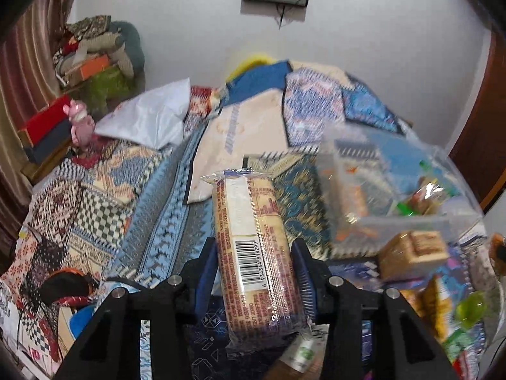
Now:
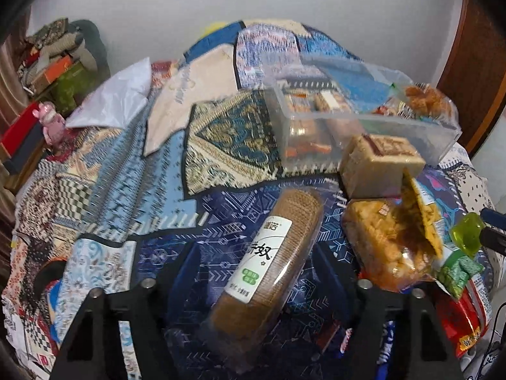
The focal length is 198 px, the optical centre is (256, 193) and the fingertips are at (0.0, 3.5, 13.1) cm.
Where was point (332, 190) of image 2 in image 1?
[370, 274]
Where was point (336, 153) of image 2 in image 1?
[379, 240]
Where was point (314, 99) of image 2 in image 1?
[362, 175]
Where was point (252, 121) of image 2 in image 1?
[305, 192]
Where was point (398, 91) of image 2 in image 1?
[430, 171]
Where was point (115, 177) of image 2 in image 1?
[156, 221]
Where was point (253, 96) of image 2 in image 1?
[305, 161]
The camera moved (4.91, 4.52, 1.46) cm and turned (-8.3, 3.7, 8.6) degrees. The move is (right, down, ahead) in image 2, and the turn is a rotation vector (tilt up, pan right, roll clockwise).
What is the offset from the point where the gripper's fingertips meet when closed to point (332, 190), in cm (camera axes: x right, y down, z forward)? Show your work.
Same point in image 1: (370, 274)
Lens distortion: too large to triangulate
Estimated depth ~ 17.8 cm
Right of the camera ~ 7.1 cm
Down from the camera ~ -0.3 cm
Offset = (right, down, depth) - fingertips = (7.1, -0.3, 17.8) - (0.0, 3.5, 13.1) = (7.1, -3.8, 4.7) cm
Between the fingers? no
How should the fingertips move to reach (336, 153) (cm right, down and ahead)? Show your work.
Same point in image 1: (379, 240)
Lens distortion: too large to triangulate
Estimated depth ~ 17.4 cm
Right of the camera ~ 7.5 cm
Down from the camera ~ -3.7 cm
Offset = (right, down, depth) - fingertips = (7.5, -3.7, 17.4) - (0.0, 3.5, 13.1) = (7.5, -7.2, 4.3) cm
Between the fingers? no
